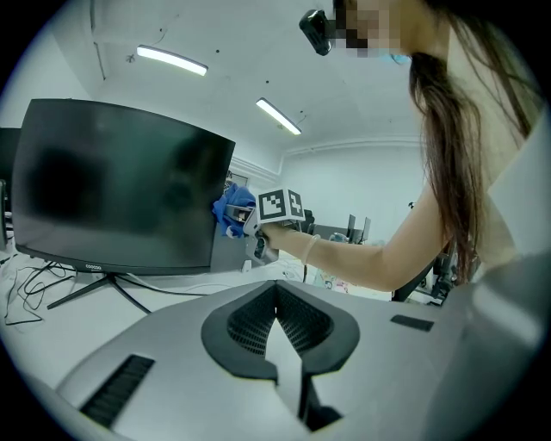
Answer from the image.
Q: Estimate the distance that separates point (244, 114) and point (317, 282). (in m) Format: JSON
A: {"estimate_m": 3.69}
Q: Estimate the distance that separates point (179, 115) and point (250, 135). (in m) Format: JSON
A: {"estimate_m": 1.82}
Q: Estimate the distance that separates point (393, 213) and point (355, 196). (in m) Format: JSON
A: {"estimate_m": 0.82}
Q: which of point (393, 213) and point (317, 282) does the camera see from farther away
Format: JSON
A: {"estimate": "point (393, 213)"}
